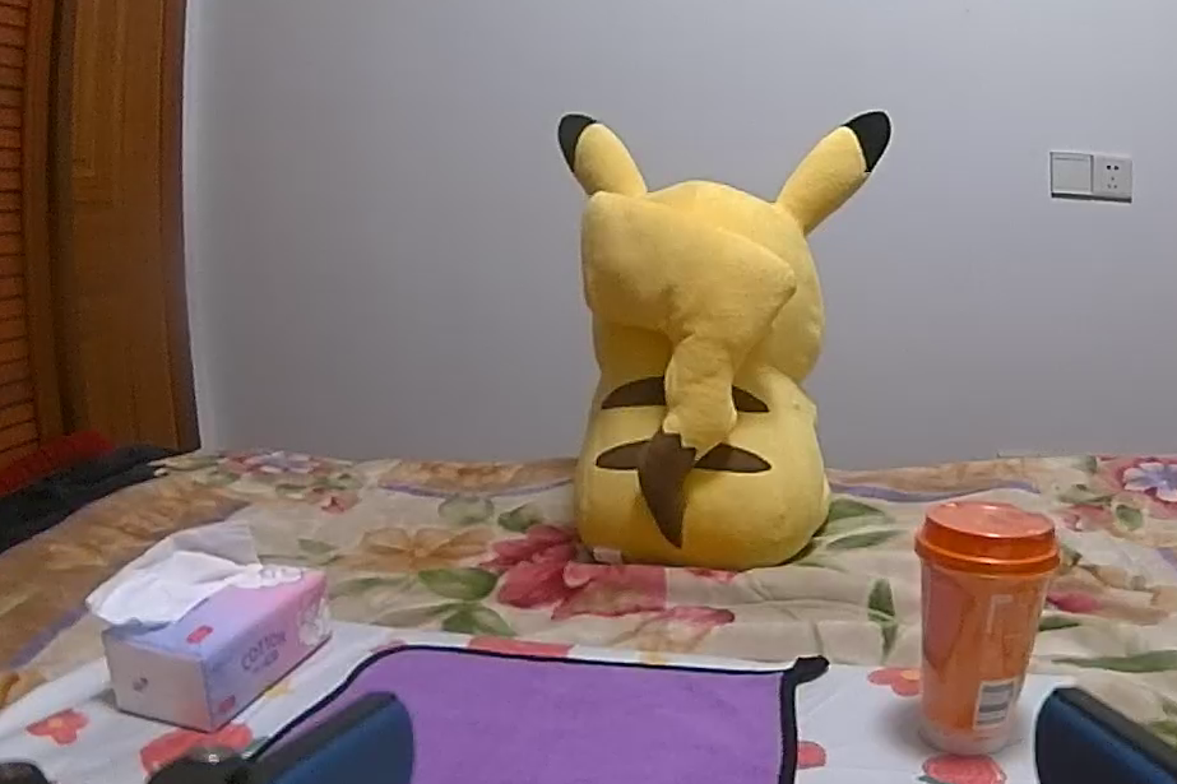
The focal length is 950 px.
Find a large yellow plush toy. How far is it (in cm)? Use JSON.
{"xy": [699, 465], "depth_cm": 81.2}
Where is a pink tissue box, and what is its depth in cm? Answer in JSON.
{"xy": [189, 673], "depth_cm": 48.4}
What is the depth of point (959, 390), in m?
1.797
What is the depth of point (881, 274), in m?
1.757
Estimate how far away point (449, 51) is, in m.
1.714
